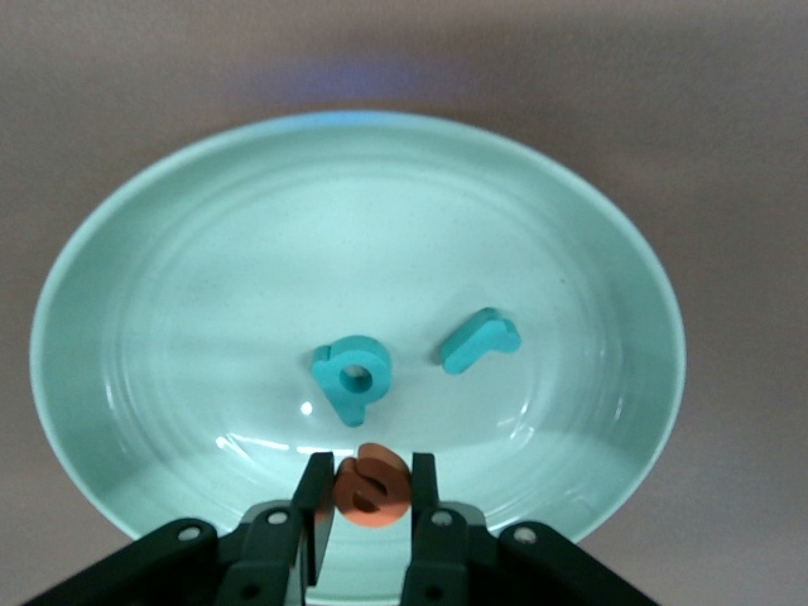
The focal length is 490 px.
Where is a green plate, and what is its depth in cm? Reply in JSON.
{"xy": [152, 291], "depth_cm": 14.8}
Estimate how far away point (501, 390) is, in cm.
17.7
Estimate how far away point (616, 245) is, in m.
0.13
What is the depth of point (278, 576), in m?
0.09
